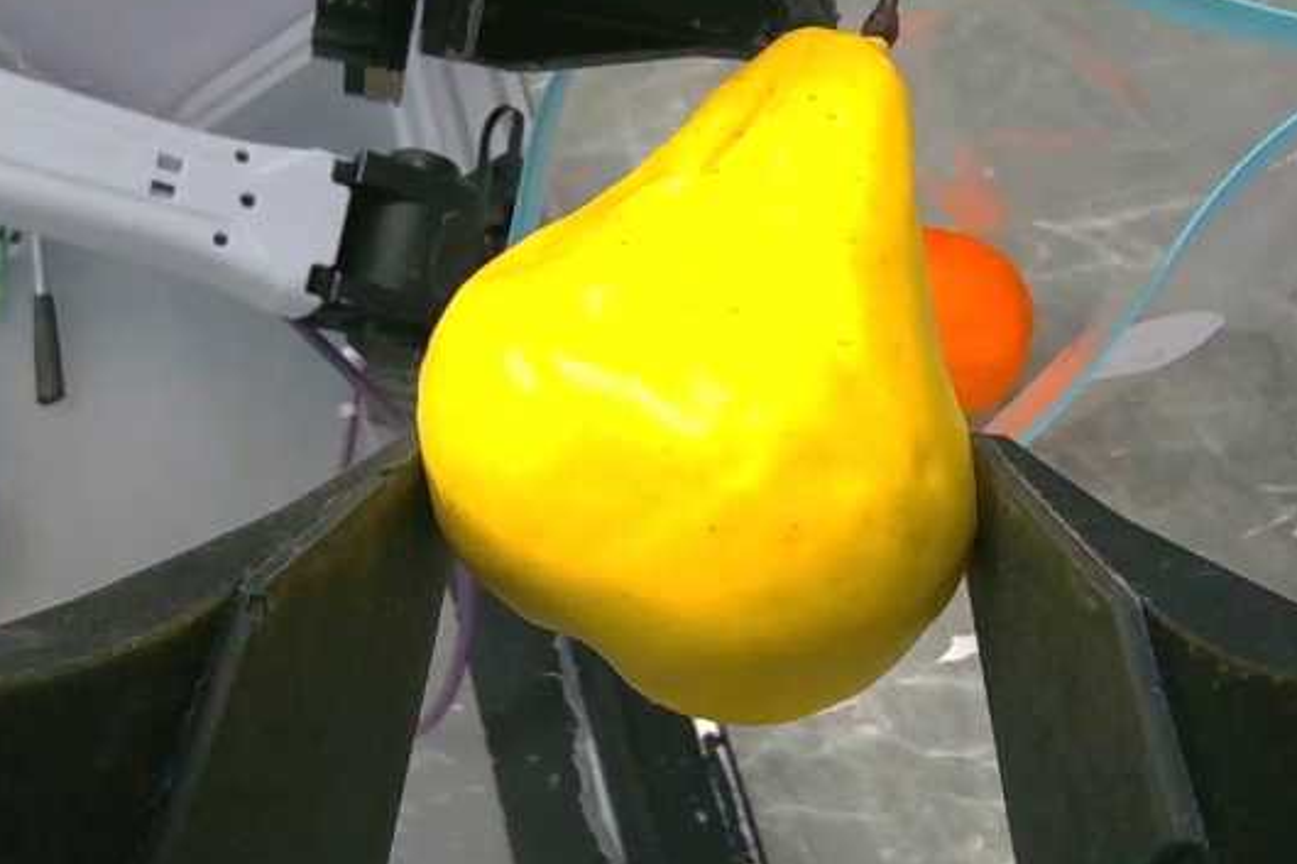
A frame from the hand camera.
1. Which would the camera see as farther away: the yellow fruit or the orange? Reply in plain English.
Out of the yellow fruit and the orange, the one further from the camera is the orange.
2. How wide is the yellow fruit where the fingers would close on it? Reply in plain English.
The yellow fruit measures 63 mm across.
